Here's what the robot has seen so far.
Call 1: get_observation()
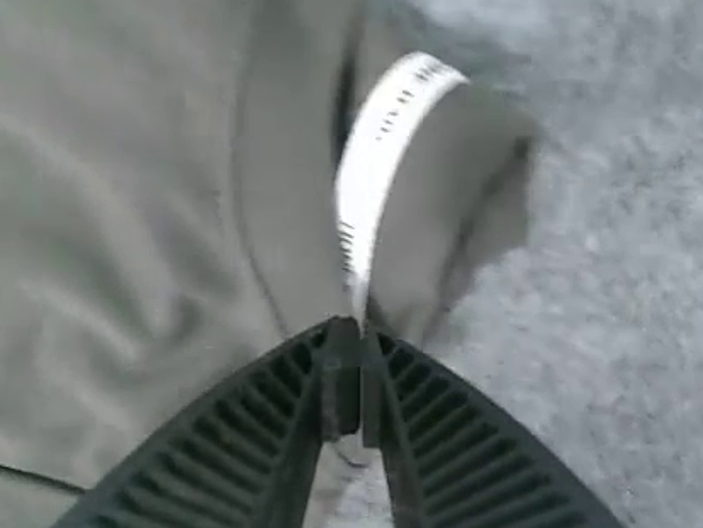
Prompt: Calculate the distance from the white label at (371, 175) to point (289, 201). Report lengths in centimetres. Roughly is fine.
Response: about 2 cm

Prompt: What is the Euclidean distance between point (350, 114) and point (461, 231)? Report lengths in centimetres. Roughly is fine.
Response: about 4 cm

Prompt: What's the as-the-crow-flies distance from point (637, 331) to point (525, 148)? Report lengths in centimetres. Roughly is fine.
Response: about 6 cm

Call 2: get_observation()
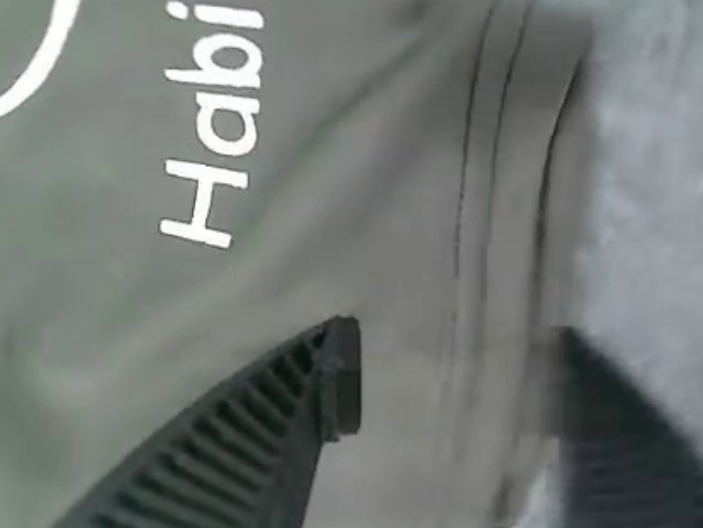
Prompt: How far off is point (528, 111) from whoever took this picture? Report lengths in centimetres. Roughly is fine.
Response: about 18 cm

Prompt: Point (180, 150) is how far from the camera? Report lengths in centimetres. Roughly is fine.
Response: about 19 cm

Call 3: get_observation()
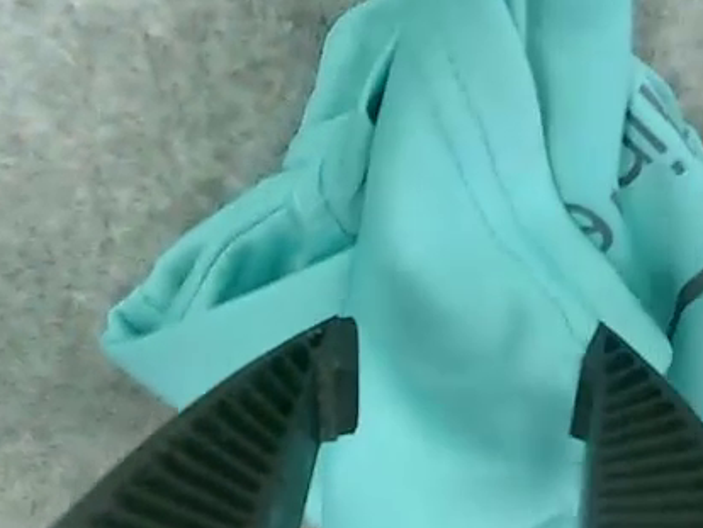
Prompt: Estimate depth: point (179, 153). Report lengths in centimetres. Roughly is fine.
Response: about 18 cm

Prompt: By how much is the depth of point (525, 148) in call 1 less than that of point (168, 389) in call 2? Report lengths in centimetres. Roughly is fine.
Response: 4 cm

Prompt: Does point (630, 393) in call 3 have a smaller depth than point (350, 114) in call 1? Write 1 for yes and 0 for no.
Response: 1

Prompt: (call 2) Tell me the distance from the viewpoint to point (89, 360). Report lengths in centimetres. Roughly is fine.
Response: about 21 cm

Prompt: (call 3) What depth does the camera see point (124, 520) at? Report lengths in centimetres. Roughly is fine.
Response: about 9 cm

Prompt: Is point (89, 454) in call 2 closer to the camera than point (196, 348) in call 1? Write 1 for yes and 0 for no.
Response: 0

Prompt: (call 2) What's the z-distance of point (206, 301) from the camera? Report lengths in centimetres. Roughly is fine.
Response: about 20 cm

